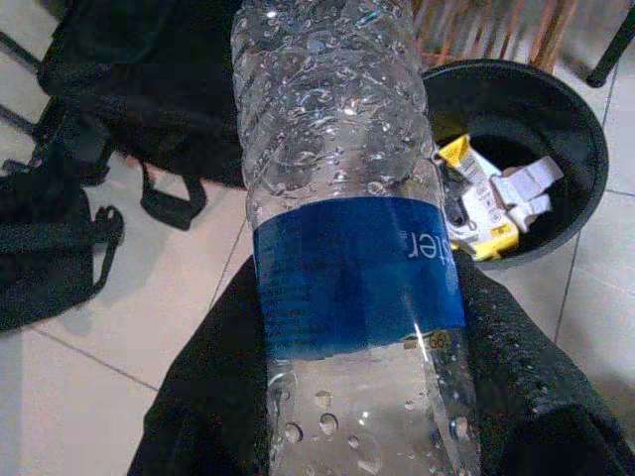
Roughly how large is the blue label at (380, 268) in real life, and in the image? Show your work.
Real span ≈ 3.8 cm
Edges: (259, 291), (452, 255)
Apparent span = sqrt((452 - 259)^2 + (291 - 255)^2) = 196 px
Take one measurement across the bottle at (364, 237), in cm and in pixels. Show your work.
Real span ≈ 3.8 cm
Edges: (254, 247), (445, 230)
Apparent span = sqrt((445 - 254)^2 + (247 - 230)^2) = 192 px
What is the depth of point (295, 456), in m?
0.072
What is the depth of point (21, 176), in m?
0.734
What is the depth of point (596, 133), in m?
0.401
